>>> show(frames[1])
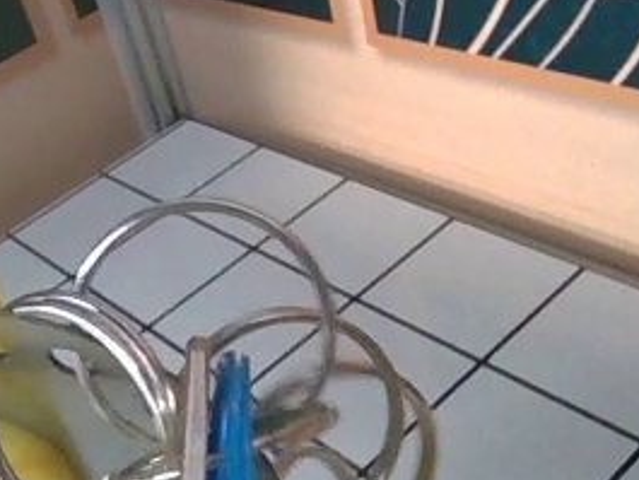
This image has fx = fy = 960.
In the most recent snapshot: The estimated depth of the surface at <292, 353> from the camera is 59 centimeters.
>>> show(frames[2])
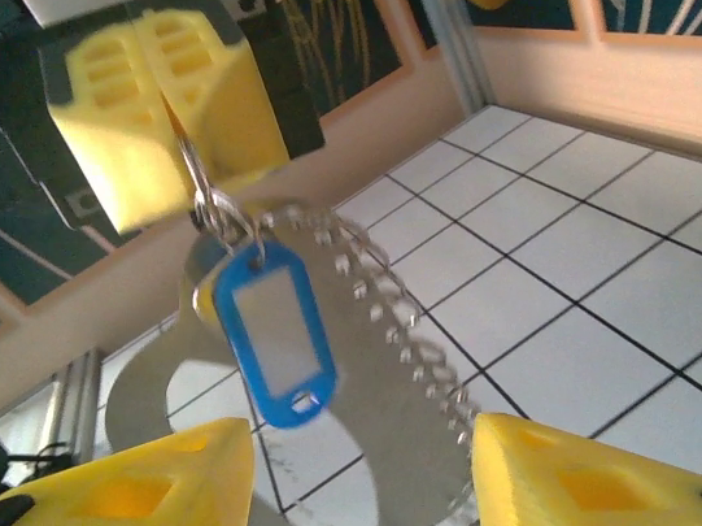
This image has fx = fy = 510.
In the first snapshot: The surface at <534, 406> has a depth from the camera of 53 centimeters.
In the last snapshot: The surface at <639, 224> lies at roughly 47 centimeters from the camera.
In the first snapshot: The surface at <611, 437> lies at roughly 50 centimeters from the camera.
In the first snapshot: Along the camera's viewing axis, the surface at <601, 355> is 55 centimeters out.
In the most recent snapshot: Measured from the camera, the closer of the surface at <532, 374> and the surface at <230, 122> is the surface at <230, 122>.
